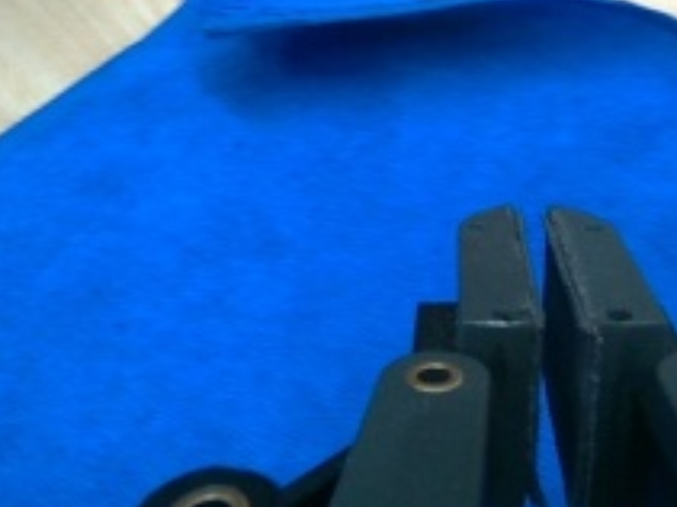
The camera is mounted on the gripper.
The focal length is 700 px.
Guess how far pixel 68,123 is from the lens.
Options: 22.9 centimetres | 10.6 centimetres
22.9 centimetres
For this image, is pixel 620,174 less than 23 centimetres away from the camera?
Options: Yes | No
Yes
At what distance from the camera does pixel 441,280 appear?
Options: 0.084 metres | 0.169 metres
0.169 metres
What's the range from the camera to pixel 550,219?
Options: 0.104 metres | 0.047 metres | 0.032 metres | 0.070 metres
0.104 metres
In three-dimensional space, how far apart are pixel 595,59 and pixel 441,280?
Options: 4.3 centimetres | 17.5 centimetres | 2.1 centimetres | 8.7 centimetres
8.7 centimetres
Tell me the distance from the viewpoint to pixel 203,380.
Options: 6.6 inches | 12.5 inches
6.6 inches
